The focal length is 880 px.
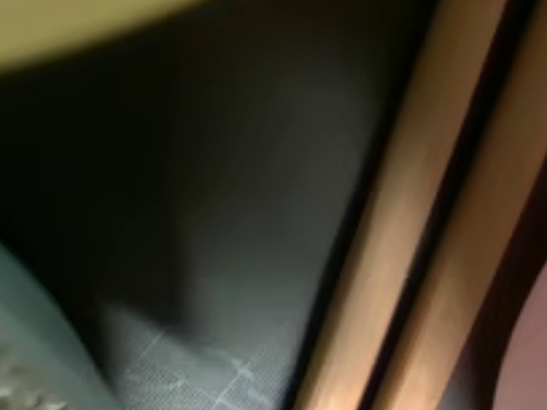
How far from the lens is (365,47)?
105 millimetres

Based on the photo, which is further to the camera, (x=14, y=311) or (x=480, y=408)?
(x=480, y=408)

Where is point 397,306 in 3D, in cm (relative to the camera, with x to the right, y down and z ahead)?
(1.6, 1.3, 11.7)

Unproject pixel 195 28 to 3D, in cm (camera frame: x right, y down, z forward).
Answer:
(-0.9, -2.0, 10.1)

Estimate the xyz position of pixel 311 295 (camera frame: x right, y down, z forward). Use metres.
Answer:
(0.004, 0.012, 0.114)

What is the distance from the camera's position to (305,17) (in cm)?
10.3

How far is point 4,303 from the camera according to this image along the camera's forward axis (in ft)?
0.328

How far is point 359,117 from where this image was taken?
0.354 feet

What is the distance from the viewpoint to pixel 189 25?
0.101 meters

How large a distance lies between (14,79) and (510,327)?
72 millimetres

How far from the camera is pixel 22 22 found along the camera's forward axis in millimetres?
95

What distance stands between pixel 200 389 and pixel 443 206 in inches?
1.55

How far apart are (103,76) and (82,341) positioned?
1.33 inches

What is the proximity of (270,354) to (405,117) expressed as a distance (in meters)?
0.035

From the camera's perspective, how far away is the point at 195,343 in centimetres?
11.3

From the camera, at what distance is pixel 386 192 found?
0.361 feet

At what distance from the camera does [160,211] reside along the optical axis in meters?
0.107

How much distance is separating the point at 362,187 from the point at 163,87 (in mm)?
28
